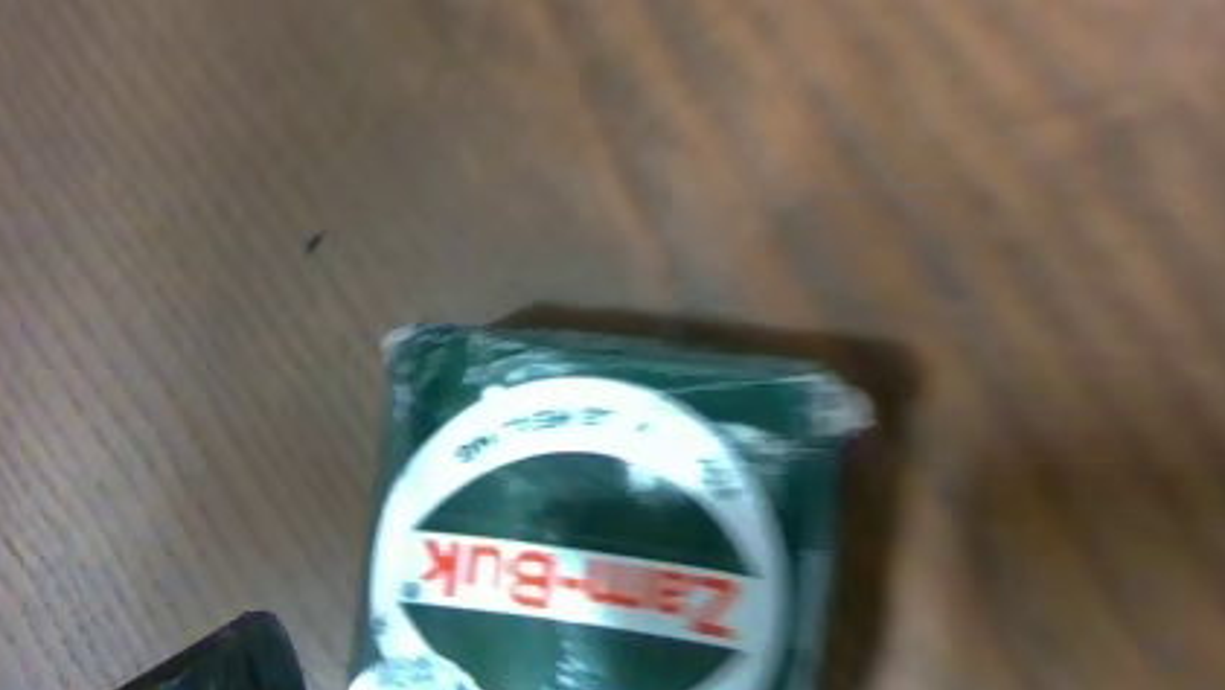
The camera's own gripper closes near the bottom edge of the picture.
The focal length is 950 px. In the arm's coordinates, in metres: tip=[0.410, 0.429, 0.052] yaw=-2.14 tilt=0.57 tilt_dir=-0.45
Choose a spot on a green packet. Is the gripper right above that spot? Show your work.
Green packet: at (586, 644)
Where the gripper would land: (772, 629)
Offset right in the image ≈ -0.024 m
Offset up in the image ≈ -0.003 m
Image right, in the arm's axes = (cos(yaw), sin(yaw)) = (cos(-2.14), sin(-2.14)) = (-0.539, -0.842)
Image up, in the arm's axes = (-sin(yaw), cos(yaw)) = (0.842, -0.539)
Move = offset right · image right + offset up · image up = -0.024 · (-0.539, -0.842) + (-0.003) · (0.842, -0.539) = (0.010, 0.022) m
Goal = tip + move = (0.410, 0.429) + (0.010, 0.022) = (0.420, 0.451) m
Distance to move = √(0.010² + 0.022²) = 0.024 m
Lined up (within 0.02 m)? 0.024 ≥ 0.02, so no
